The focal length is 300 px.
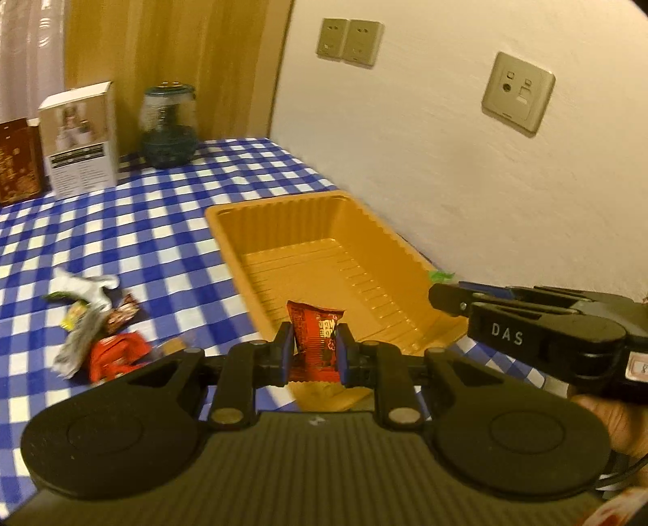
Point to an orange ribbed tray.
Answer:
(284, 226)

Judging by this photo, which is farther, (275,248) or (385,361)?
(275,248)

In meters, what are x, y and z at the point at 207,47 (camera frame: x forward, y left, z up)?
(0.520, 0.236, 0.457)

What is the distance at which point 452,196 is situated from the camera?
0.400 metres

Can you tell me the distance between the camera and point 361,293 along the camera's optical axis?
375 millimetres

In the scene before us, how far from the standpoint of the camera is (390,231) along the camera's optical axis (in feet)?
1.238

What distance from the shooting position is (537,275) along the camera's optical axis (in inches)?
12.40

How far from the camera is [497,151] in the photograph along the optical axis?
32.5 centimetres

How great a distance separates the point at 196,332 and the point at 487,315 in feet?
0.861

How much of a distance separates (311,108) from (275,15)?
0.269m

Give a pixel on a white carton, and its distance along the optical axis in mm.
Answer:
(81, 137), 370 mm

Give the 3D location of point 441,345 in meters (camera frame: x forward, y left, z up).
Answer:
(0.247, -0.114, -0.081)

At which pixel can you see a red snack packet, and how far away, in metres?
(316,344), 0.142 metres

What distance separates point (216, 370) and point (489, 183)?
0.393 metres

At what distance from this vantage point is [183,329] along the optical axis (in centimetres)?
28.5

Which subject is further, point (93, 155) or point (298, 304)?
point (93, 155)

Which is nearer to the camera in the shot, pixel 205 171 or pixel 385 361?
pixel 385 361

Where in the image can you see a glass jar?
(168, 125)

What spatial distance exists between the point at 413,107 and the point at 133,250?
1.506ft

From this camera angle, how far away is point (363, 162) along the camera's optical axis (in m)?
0.528

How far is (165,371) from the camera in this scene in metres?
0.079
